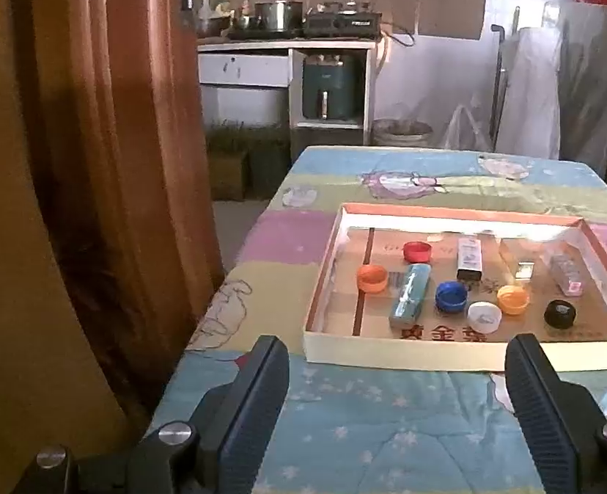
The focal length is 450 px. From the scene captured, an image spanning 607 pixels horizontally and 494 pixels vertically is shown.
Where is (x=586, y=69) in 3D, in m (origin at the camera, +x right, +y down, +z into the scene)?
(1.103, -0.718, 1.434)

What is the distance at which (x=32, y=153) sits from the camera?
27.9 cm

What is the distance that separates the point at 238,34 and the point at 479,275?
167.6 centimetres

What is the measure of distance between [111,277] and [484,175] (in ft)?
1.860

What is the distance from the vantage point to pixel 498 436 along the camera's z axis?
0.900 feet

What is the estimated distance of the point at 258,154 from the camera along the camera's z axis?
6.814 ft

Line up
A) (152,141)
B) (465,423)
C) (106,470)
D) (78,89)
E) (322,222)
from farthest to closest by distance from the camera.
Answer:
(322,222)
(152,141)
(465,423)
(78,89)
(106,470)

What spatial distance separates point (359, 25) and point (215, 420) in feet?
5.796

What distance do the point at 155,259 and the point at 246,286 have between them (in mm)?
114

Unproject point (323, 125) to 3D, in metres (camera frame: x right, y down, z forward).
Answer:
(0.078, -0.524, 1.904)

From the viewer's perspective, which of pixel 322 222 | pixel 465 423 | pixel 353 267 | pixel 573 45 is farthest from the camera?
pixel 573 45

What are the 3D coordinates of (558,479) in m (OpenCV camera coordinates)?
(0.046, 0.046, 0.068)

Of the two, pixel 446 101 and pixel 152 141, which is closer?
pixel 152 141

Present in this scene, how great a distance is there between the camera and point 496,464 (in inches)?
10.05

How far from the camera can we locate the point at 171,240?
14.62 inches

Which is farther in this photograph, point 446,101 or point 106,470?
point 446,101

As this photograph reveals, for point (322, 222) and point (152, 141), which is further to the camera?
point (322, 222)

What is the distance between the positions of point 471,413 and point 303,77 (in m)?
1.780

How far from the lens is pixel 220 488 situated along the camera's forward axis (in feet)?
0.242

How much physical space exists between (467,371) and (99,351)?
0.276 metres

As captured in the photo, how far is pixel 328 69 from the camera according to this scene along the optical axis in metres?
1.818

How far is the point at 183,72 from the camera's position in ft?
1.129

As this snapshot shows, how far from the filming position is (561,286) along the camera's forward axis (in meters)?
0.397
